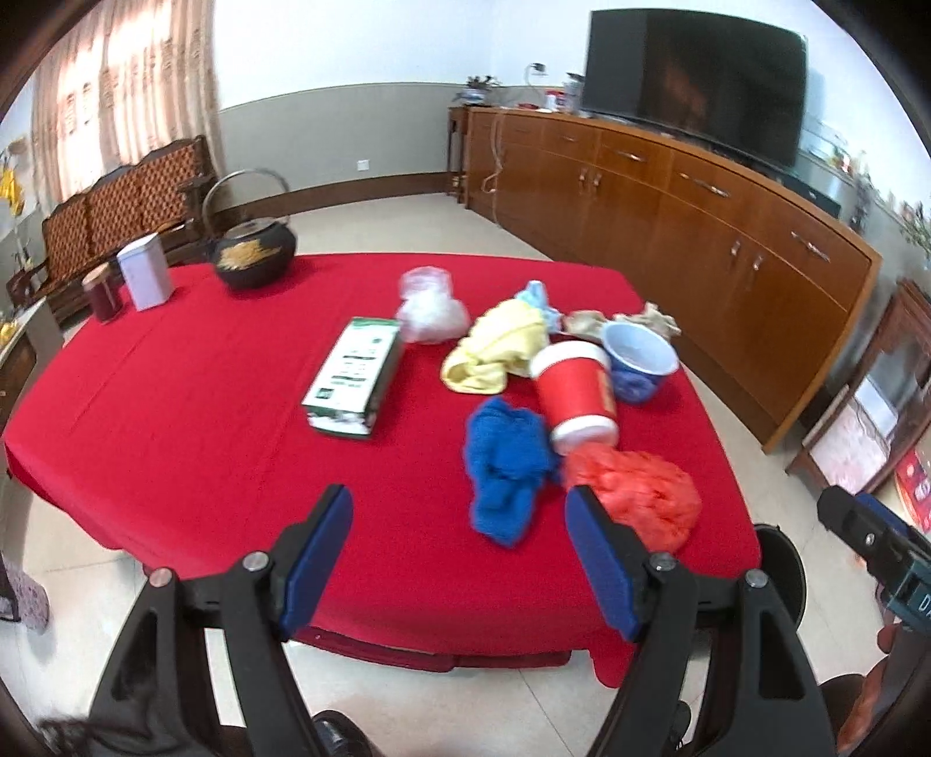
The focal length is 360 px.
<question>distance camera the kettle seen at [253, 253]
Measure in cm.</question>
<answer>42.9 cm.</answer>
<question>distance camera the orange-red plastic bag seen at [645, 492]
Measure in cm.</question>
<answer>20.7 cm.</answer>
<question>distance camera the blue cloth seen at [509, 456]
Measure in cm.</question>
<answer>24.0 cm.</answer>
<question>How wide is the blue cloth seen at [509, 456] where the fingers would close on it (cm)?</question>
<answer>5.9 cm.</answer>
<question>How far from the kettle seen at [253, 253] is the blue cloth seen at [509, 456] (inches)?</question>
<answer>17.9 in.</answer>
